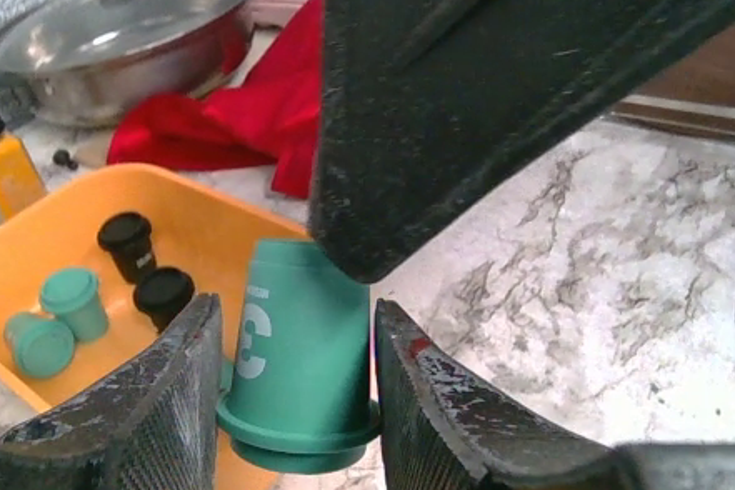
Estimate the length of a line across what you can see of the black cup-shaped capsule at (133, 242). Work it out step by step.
True size: about 3.0 cm
Endpoints: (113, 258), (150, 231)
Size in the image = sqrt((150 - 113)^2 + (258 - 231)^2) = 46 px
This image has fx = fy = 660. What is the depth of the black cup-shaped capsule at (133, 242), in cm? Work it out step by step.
Depth = focal length * true size / size in the image = 660 * 3.0 / 46 = 43.0 cm
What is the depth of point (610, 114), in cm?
51.1
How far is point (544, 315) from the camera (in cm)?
38.2
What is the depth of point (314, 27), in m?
0.59
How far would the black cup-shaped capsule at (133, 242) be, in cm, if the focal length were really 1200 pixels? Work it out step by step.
Depth = focal length * true size / size in the image = 1200 * 3.0 / 46 = 78.3 cm
